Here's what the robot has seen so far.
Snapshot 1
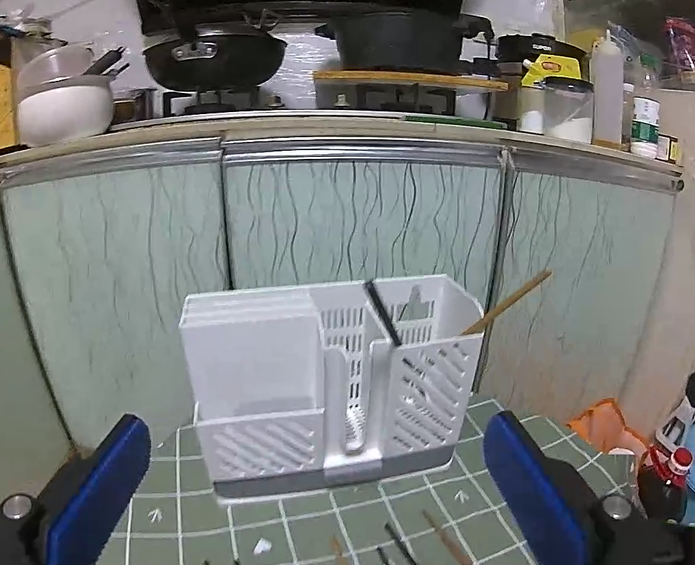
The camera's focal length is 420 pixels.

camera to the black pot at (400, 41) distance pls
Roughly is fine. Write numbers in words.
seventy-five centimetres
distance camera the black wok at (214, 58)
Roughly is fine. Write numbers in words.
seventy centimetres
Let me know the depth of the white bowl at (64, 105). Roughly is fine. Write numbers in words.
fifty-three centimetres
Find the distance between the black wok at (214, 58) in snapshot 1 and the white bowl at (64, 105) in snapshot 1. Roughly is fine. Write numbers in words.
thirty centimetres
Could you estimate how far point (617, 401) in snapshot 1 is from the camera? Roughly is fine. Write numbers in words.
eighty-five centimetres
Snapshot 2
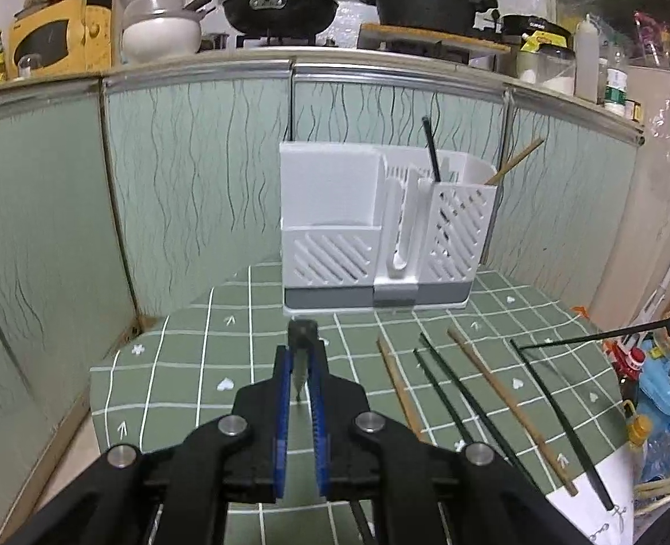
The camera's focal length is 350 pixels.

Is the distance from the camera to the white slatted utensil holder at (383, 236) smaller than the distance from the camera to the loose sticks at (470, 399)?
no
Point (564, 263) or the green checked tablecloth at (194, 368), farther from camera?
point (564, 263)
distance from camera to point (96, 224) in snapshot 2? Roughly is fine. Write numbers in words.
sixty-nine centimetres
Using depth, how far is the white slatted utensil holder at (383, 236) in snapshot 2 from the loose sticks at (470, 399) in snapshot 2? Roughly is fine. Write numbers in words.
nineteen centimetres
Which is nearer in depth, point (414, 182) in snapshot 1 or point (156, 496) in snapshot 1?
point (156, 496) in snapshot 1
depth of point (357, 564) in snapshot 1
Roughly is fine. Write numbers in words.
twenty-nine centimetres
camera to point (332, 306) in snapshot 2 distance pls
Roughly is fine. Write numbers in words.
forty-one centimetres
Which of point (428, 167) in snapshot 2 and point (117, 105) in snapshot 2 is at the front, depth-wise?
point (428, 167) in snapshot 2
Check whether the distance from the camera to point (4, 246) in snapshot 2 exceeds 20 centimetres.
yes
